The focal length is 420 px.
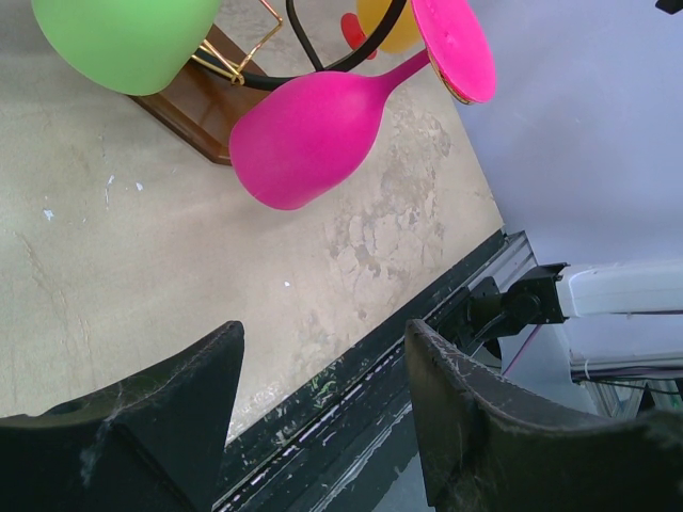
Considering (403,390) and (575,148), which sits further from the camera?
(575,148)

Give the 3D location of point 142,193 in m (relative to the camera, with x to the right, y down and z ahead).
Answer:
(-0.174, -0.056, 0.352)

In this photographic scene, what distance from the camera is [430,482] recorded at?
4.32 inches

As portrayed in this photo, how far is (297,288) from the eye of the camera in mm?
438

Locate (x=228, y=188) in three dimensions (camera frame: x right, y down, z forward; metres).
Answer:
(-0.117, -0.071, 0.410)

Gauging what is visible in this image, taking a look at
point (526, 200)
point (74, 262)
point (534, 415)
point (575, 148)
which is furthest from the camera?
point (526, 200)

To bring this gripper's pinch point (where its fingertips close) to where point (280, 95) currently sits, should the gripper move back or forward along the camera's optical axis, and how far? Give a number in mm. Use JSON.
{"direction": "forward", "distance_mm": 120}

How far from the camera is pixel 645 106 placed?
63.6 centimetres

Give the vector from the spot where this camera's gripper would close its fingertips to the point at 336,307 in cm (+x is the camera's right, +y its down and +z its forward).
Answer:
(-0.3, 2.9, 32.0)

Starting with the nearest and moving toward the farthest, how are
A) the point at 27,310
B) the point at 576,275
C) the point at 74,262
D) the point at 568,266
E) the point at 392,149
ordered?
the point at 27,310, the point at 74,262, the point at 576,275, the point at 568,266, the point at 392,149

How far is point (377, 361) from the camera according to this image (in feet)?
1.62

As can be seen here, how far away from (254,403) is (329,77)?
0.28 meters

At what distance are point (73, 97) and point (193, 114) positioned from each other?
0.10 m

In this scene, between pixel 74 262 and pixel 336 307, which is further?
pixel 336 307

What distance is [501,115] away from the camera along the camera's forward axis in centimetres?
77.9

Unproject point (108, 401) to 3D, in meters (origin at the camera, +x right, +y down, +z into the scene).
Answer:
(-0.044, 0.026, 0.076)

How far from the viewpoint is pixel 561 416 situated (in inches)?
2.58

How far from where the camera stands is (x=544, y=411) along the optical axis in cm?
6.9

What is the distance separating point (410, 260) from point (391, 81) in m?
0.36

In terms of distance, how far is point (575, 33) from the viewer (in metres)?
0.66

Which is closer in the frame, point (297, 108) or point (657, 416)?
point (657, 416)

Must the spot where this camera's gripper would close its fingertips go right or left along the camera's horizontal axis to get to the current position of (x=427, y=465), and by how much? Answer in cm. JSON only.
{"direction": "right", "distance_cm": 3.0}

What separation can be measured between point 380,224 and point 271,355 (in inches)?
9.41

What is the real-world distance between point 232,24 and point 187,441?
49.0 centimetres

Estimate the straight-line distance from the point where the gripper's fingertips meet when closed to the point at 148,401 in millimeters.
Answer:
77

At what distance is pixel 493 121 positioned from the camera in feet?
2.59

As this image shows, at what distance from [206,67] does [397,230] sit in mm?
309
